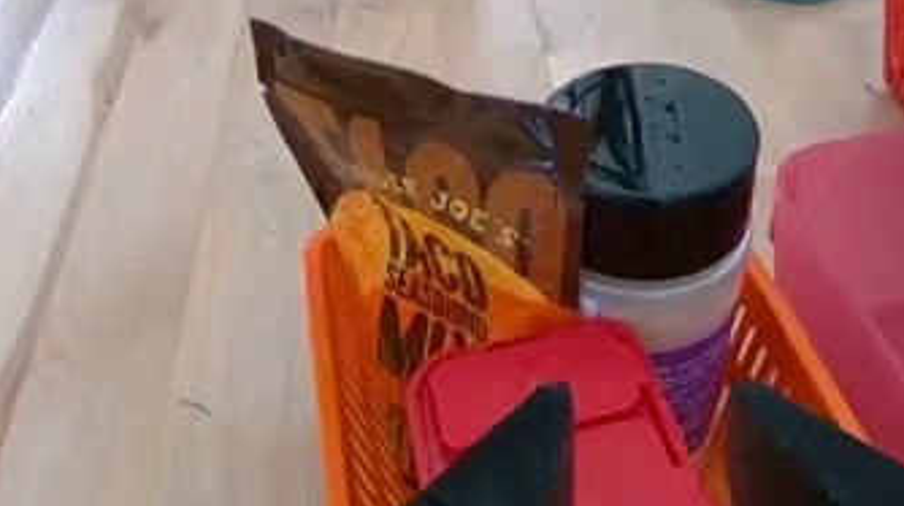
Keeping the brown taco packet at (445,169) fixed, does the gripper need to slide rightward to come in line with it? (Y/N) N
Considering only the vertical axis of the image, is the orange tray at (350,453) down or up from the brown taco packet at (445,169)? Down
Is moving the gripper left a move toward the orange tray at (350,453)? (Y/N) Y
Is it true that advancing the gripper 20 cm would make its fingertips overshoot the orange tray at (350,453)? (Y/N) Y
